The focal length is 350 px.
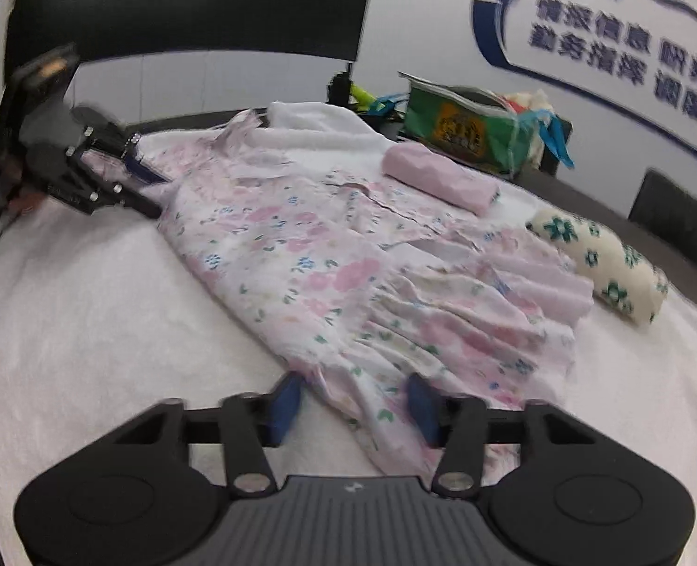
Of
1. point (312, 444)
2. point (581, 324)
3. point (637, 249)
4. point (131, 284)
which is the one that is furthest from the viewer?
point (637, 249)

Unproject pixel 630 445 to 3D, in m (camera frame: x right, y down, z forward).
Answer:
(0.177, 0.100, 0.147)

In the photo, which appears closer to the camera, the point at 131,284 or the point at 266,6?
the point at 131,284

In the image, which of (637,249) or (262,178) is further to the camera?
(637,249)

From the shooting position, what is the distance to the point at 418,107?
68.6 cm

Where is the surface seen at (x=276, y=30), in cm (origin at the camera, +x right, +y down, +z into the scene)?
(-47.0, -163.6, 177.9)

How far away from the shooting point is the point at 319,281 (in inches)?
7.65

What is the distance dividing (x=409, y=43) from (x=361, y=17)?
1.775 ft

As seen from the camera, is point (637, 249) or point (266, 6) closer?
point (637, 249)

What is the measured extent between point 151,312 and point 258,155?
0.291 m

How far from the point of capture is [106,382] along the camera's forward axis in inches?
5.48

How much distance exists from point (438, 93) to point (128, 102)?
1738 mm

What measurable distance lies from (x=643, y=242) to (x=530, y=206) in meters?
0.350

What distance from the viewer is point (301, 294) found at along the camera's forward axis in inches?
7.39

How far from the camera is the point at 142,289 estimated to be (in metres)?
0.198

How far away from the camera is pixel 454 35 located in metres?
2.186

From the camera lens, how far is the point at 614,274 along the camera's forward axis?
26.0cm

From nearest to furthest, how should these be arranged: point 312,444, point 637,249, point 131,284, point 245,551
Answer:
point 245,551 < point 312,444 < point 131,284 < point 637,249

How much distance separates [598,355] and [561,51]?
258.4 cm

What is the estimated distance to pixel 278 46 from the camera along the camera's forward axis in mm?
1865

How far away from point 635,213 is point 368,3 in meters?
2.330

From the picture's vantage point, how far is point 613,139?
167.9 cm

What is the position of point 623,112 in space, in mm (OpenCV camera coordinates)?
(1801, -1157, 1552)
